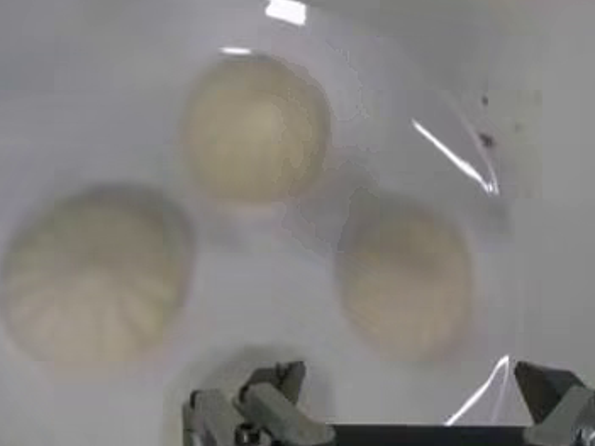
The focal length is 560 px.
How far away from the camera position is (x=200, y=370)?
0.30 meters

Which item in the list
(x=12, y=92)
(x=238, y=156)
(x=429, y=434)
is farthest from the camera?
(x=238, y=156)

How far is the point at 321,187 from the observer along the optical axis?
32.7 cm

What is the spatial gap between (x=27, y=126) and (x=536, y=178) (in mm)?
299

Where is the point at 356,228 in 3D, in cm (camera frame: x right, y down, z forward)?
(3.6, 0.3, 32.7)

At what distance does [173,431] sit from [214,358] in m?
0.04

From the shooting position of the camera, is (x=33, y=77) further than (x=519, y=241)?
No

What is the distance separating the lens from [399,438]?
153 mm

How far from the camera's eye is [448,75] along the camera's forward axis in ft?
1.18

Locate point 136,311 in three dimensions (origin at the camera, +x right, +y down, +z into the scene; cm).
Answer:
(-8.0, 4.5, 29.7)

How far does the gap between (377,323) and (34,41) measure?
23.5 cm

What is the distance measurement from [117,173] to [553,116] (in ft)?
0.93

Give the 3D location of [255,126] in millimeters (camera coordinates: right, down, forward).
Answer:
(-22, -54, 322)

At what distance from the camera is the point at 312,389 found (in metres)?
0.31

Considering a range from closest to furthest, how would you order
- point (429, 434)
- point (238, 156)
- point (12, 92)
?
point (429, 434)
point (12, 92)
point (238, 156)

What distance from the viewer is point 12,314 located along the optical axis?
0.28 meters

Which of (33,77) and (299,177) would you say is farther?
(299,177)

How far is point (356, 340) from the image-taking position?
31.7cm

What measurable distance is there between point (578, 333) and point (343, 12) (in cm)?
25.5

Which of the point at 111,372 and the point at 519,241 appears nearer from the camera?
the point at 111,372

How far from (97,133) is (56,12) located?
0.233 ft

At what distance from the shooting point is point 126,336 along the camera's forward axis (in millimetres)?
294

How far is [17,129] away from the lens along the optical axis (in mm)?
290
